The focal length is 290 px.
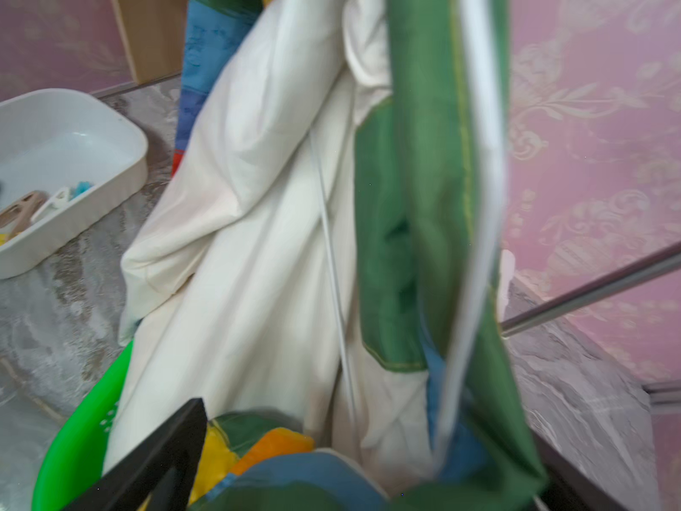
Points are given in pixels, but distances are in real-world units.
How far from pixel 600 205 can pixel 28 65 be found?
951mm

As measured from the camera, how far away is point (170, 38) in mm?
551

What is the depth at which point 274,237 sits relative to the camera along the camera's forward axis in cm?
16.5

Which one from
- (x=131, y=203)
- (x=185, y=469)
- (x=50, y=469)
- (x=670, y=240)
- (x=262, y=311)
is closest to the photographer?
(x=185, y=469)

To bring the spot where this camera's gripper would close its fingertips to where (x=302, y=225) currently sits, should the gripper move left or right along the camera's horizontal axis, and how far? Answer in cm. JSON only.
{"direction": "left", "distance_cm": 2.2}

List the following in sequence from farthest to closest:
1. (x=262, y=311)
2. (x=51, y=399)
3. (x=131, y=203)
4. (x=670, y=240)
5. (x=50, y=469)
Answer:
(x=670, y=240), (x=131, y=203), (x=51, y=399), (x=50, y=469), (x=262, y=311)

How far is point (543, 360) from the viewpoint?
0.540 m

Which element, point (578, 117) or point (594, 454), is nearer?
point (578, 117)

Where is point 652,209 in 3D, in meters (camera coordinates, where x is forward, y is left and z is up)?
(0.446, -0.482, 0.067)

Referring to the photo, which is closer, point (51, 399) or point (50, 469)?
point (50, 469)

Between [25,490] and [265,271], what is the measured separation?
0.316m

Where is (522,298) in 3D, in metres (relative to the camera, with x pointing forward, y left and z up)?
(0.605, -0.381, -0.083)

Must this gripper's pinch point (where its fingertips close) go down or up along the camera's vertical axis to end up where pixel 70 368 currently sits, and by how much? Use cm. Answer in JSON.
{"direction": "down", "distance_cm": 6.4}

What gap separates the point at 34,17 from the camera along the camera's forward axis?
41.6 centimetres

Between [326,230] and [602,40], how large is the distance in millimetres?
479

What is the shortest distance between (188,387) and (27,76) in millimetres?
611

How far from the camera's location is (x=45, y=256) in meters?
0.338

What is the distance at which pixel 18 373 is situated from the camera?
29.0 cm

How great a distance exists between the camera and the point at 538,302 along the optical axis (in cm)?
61.6

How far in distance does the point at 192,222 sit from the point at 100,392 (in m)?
0.171

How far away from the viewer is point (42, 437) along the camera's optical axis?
275 mm

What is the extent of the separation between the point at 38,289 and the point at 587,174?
0.779 meters

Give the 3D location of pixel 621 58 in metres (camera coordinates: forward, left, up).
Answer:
(0.375, -0.369, 0.241)

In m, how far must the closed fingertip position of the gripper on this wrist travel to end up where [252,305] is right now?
0.089

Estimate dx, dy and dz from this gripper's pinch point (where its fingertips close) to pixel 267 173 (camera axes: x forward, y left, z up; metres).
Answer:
(0.053, 0.038, 0.089)

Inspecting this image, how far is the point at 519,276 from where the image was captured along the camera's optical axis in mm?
634

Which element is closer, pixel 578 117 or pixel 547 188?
pixel 578 117
